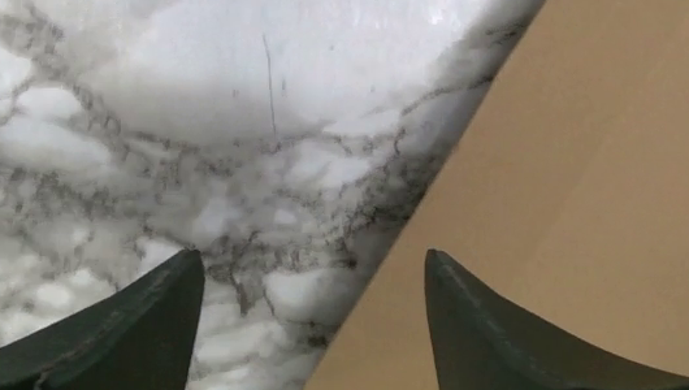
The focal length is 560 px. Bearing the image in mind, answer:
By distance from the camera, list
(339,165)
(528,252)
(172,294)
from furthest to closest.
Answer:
(528,252) → (339,165) → (172,294)

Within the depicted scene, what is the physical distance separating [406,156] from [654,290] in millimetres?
137

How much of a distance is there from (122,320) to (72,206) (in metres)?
0.10

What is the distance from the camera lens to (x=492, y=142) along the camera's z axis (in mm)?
207

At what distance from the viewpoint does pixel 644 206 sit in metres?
0.23

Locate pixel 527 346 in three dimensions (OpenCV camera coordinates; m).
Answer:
(0.027, 0.022, 0.084)

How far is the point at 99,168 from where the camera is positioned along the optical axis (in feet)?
0.58

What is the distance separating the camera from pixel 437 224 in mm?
211

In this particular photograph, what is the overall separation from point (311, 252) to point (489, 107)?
83mm

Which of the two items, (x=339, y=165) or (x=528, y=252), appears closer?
(x=339, y=165)

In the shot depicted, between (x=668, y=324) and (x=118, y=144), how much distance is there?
247 mm

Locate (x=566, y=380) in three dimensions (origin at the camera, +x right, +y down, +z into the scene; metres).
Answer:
(0.026, 0.021, 0.065)

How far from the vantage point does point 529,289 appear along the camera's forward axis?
231 mm

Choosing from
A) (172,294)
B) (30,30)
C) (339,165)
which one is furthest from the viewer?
(339,165)

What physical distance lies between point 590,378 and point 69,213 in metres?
0.16

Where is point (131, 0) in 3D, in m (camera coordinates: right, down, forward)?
(-0.063, -0.058, 0.165)

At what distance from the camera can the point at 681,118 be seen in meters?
0.23

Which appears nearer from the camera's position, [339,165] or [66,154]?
[66,154]

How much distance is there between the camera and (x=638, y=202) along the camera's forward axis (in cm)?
23.3

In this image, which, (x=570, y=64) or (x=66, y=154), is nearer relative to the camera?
(x=66, y=154)

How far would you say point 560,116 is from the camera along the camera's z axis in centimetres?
21.2

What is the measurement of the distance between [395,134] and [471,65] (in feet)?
0.12

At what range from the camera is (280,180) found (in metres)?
0.19
